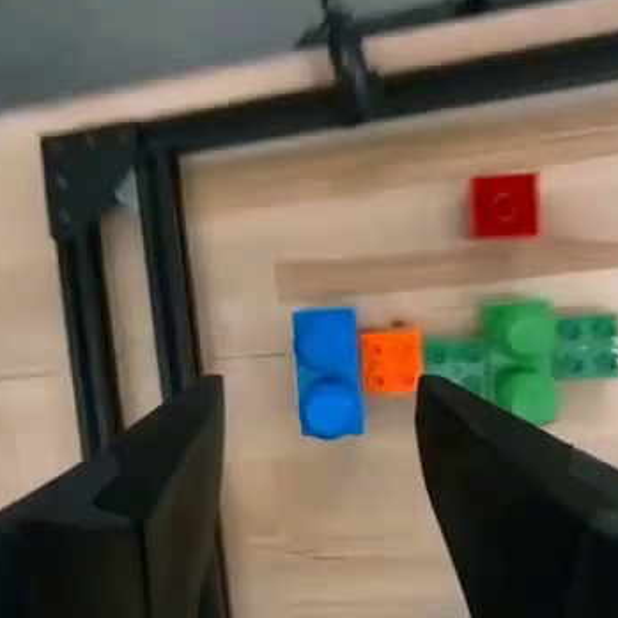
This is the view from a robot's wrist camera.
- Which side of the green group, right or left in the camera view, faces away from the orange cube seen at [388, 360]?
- Right
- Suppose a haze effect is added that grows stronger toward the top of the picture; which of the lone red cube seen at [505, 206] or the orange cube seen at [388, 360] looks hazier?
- The lone red cube
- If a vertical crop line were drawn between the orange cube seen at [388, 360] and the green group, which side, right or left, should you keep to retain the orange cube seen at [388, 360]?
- Left
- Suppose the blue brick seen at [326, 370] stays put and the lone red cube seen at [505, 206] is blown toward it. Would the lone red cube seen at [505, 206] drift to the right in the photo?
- No
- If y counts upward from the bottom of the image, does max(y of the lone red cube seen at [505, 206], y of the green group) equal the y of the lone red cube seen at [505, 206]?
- Yes
